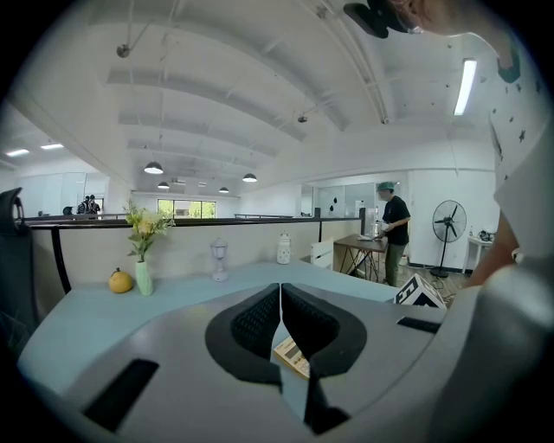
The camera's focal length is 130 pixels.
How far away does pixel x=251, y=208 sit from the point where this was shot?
Pixel x=251, y=208 sits about 5.560 m away.
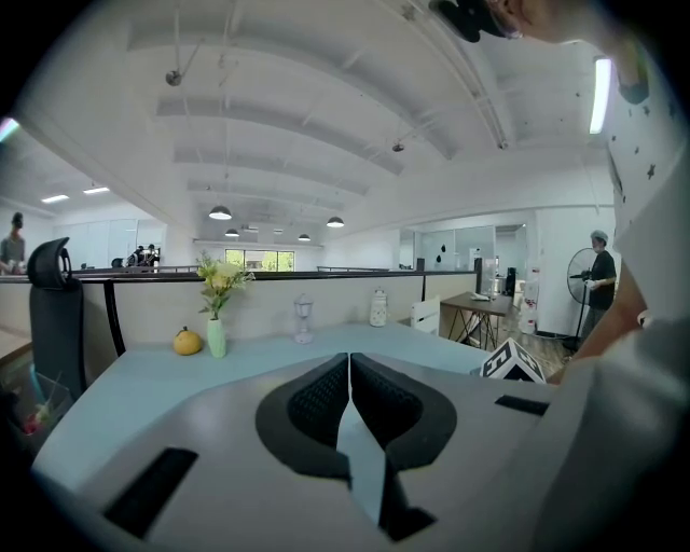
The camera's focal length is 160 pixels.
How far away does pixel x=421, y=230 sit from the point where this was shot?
Pixel x=421, y=230 sits about 5.085 m away.
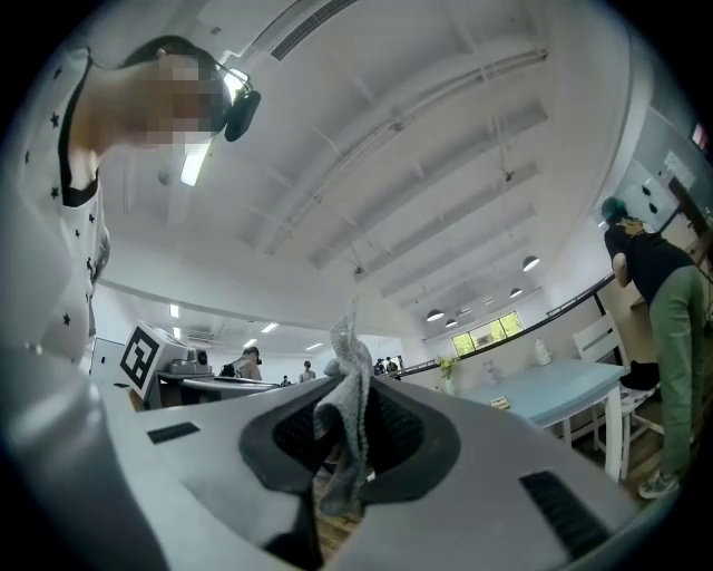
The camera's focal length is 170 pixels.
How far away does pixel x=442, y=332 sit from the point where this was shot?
Pixel x=442, y=332 sits about 6.226 m away.
